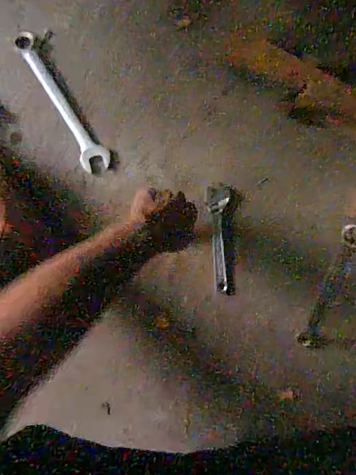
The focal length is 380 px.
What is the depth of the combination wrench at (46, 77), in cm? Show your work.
Edges: (20, 32), (104, 171)
Real size parallel to the image plane: about 24.2 cm
Apparent size = sqrt((104 - 20)^2 + (171 - 32)^2) = 162 px
Depth = focal length * real size / apparent size = 380 * 24.2 / 162 = 56.8 cm
